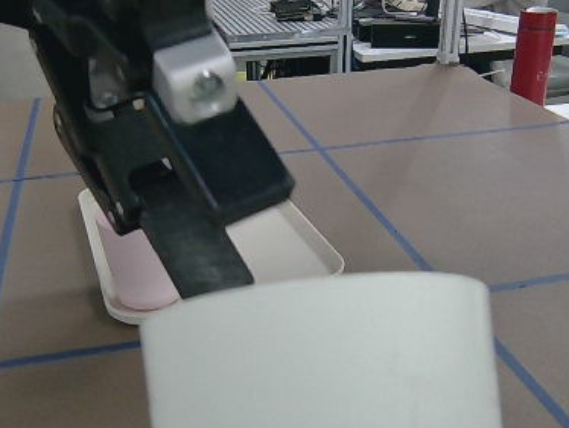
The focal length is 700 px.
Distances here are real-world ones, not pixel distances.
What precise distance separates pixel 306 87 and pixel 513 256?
67.3 centimetres

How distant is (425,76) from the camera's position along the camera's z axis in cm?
132.6

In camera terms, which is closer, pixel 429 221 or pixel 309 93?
pixel 429 221

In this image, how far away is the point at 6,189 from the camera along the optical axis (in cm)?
86.1

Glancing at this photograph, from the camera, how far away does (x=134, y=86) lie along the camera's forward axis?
202mm

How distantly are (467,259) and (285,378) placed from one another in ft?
1.956

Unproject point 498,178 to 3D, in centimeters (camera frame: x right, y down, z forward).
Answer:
(26.2, -4.3, 86.5)

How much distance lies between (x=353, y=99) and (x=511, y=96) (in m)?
0.265

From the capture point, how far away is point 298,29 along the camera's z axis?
1.985 m

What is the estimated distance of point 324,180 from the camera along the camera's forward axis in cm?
87.0

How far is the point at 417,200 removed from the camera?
0.812 meters

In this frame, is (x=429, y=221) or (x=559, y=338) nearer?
(x=559, y=338)

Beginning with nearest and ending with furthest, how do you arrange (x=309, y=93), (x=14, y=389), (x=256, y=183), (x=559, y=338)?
(x=256, y=183) < (x=14, y=389) < (x=559, y=338) < (x=309, y=93)

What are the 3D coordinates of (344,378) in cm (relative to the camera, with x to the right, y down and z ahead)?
(1.0, 2.7, 11.4)

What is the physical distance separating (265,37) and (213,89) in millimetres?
1781

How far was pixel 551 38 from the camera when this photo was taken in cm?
125.4

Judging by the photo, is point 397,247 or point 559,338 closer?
point 559,338

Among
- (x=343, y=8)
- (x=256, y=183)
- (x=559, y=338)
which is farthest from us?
(x=343, y=8)

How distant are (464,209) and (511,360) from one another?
0.277m

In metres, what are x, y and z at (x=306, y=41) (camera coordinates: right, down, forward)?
(0.060, -0.469, 1.928)

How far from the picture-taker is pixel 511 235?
2.389ft

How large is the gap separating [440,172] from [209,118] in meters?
0.721

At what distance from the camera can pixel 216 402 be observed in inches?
4.62
